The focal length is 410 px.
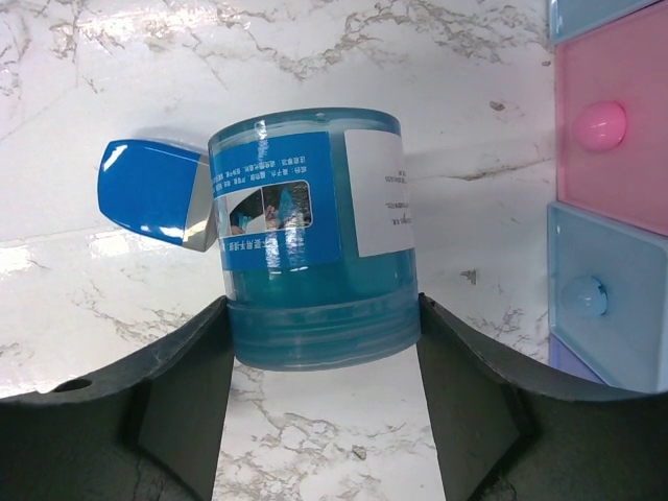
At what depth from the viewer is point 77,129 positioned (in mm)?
188

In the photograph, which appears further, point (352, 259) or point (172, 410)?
point (352, 259)

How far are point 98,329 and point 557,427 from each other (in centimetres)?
22.7

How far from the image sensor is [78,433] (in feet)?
0.18

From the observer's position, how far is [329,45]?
0.591ft

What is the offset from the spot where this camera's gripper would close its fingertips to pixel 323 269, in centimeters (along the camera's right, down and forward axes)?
(-0.1, -1.6, -3.9)

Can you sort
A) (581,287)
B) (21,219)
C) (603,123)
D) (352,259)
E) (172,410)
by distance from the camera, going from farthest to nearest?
(21,219)
(581,287)
(603,123)
(352,259)
(172,410)

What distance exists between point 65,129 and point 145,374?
159 millimetres

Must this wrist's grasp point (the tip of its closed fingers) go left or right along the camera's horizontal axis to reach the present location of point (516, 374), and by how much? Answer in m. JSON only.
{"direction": "right", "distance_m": 0.038}

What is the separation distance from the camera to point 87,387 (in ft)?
0.24

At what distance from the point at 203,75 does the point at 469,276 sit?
6.41 inches

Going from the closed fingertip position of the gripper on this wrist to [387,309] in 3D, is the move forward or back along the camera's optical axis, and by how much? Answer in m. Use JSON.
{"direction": "back", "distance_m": 0.032}

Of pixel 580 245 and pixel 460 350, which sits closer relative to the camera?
pixel 460 350

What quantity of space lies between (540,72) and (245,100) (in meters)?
0.14

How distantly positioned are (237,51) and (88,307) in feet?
0.49

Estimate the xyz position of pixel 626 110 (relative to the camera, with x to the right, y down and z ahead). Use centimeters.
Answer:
(10.7, -5.2, 14.7)

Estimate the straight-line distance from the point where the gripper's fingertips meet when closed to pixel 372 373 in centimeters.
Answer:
9.8

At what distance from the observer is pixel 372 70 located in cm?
18.4

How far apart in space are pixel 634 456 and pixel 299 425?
0.22 m

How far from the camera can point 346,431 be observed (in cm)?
24.3

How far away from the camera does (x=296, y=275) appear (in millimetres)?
111

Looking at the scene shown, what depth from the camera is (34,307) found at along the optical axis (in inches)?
8.40

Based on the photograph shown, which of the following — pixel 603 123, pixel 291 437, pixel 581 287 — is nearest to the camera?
pixel 603 123

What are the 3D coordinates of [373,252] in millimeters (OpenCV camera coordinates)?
(11, 0, 114)

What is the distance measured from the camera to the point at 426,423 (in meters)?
0.24

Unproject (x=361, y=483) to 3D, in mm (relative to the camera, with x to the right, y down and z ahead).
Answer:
(19, 147, 255)

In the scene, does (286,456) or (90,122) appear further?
(286,456)
